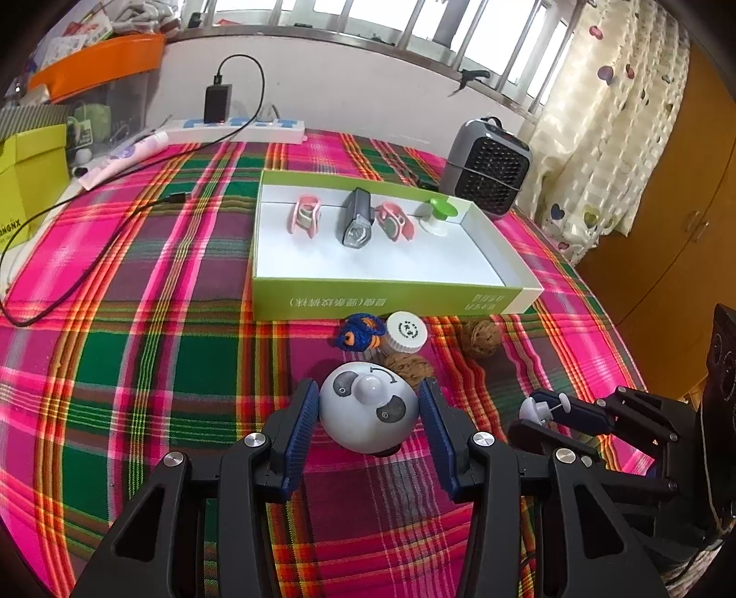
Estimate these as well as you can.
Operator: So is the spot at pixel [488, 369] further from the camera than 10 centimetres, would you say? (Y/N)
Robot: Y
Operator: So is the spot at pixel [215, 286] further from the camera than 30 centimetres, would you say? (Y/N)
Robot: N
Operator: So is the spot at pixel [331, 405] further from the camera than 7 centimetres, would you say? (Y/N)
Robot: Y
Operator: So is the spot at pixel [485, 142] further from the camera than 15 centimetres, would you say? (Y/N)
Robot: Y
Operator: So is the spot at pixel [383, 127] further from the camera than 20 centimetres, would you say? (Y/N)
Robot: Y
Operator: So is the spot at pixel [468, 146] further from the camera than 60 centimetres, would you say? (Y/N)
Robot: N
